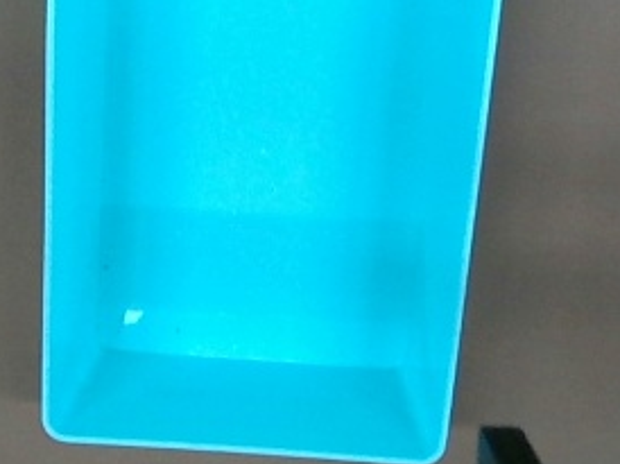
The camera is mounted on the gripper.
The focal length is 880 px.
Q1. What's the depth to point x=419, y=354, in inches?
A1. 23.4 in.

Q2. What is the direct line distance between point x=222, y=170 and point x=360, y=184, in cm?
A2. 9.3 cm.

